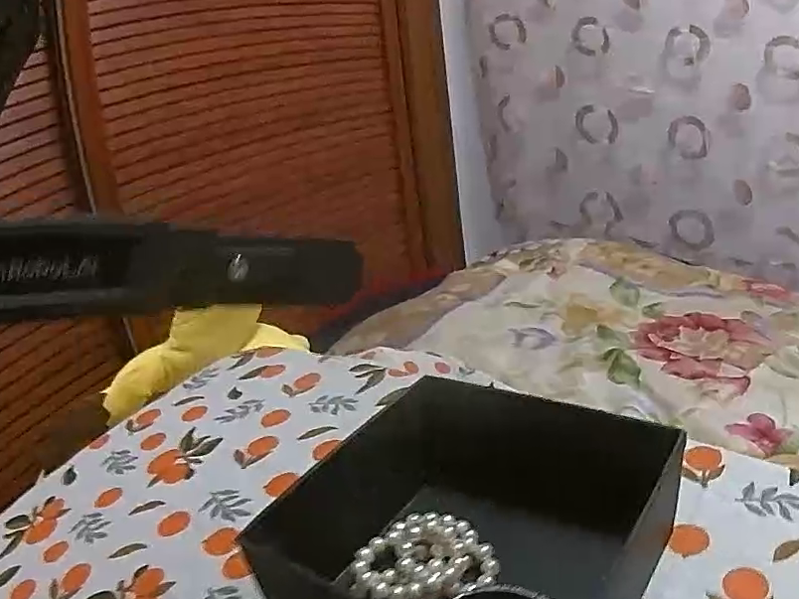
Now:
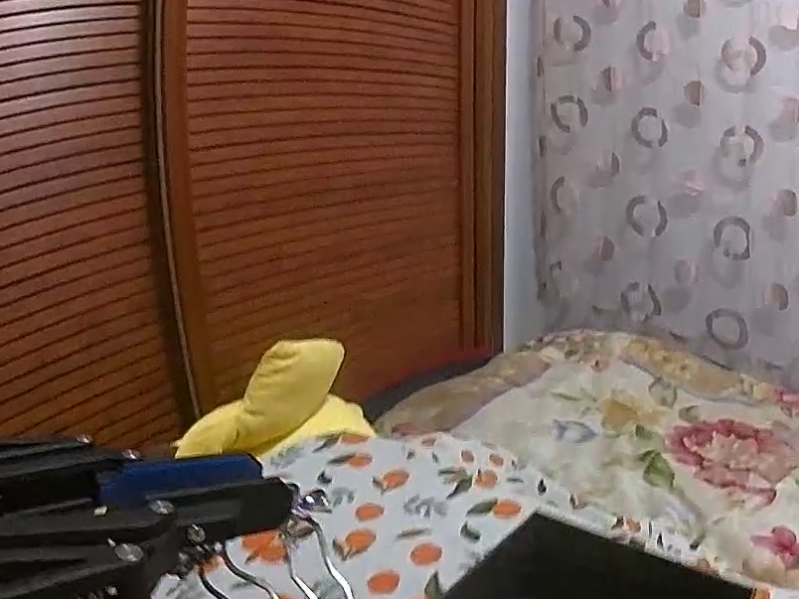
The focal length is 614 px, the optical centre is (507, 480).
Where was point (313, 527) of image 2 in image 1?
[217, 442]
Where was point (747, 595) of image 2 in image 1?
[674, 438]
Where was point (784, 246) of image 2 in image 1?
[742, 142]
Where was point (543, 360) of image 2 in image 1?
[497, 272]
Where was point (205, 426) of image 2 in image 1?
[131, 370]
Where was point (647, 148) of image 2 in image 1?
[590, 57]
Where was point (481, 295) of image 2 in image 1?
[428, 216]
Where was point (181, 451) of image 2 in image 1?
[109, 399]
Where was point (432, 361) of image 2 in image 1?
[384, 287]
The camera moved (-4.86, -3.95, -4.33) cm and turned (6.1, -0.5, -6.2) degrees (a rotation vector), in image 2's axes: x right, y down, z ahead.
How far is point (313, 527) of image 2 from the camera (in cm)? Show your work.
Same point in image 1: (217, 442)
Lens distortion: too large to triangulate
Depth ≈ 41.4 cm
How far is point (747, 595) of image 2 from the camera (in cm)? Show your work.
Same point in image 1: (674, 438)
Lens distortion: too large to triangulate
Depth ≈ 28.2 cm
